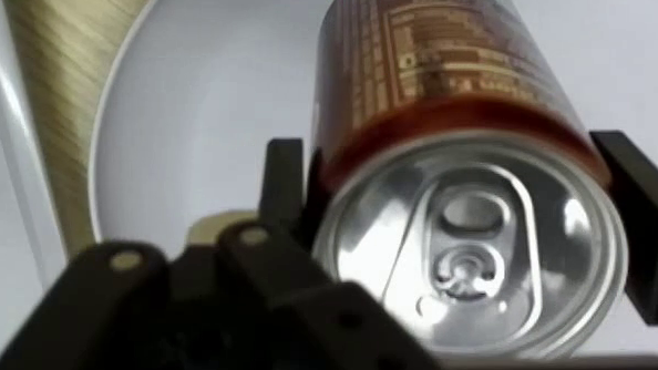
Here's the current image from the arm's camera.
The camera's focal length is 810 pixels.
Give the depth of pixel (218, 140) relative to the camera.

Roughly 29.8 centimetres.

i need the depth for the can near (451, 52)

It's about 15.5 centimetres away.

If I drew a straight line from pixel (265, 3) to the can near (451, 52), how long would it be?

Just about 12.8 centimetres.

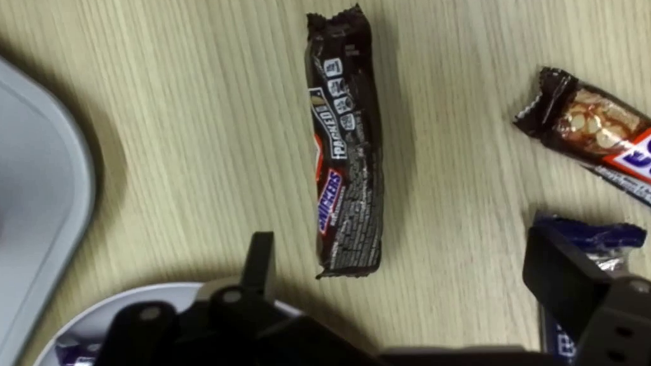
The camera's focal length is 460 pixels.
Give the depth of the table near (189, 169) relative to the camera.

Roughly 25.3 centimetres.

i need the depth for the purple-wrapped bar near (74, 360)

It's about 25.2 centimetres away.

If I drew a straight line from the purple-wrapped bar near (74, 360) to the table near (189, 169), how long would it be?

Just about 12.5 centimetres.

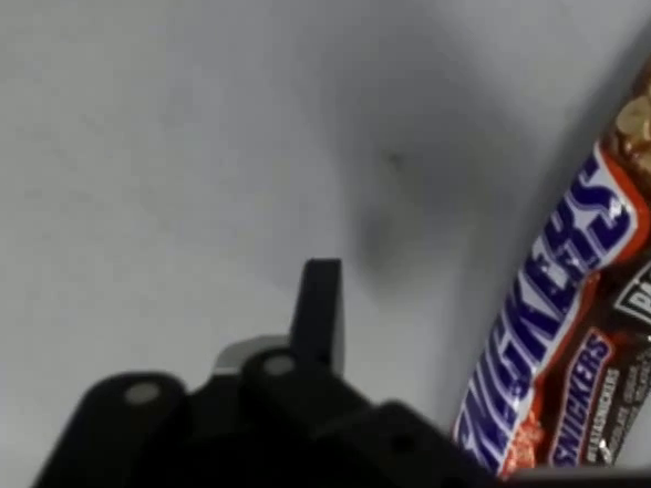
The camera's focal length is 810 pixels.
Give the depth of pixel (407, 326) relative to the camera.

Roughly 18.1 centimetres.

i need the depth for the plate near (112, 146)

It's about 17.4 centimetres away.

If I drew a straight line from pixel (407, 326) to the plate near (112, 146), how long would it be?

Just about 7.5 centimetres.

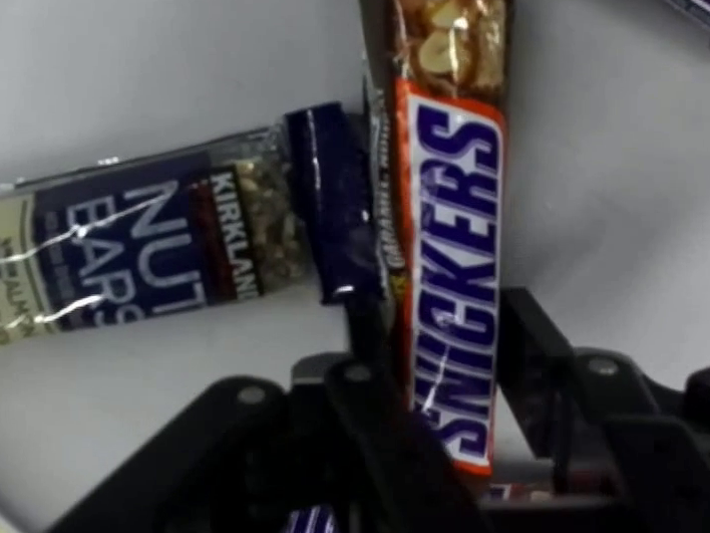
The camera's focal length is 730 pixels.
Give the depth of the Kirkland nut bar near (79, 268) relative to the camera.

Roughly 15.0 centimetres.

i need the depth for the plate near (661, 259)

It's about 18.2 centimetres away.

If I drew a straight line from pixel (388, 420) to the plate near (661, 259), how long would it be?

Just about 10.5 centimetres.

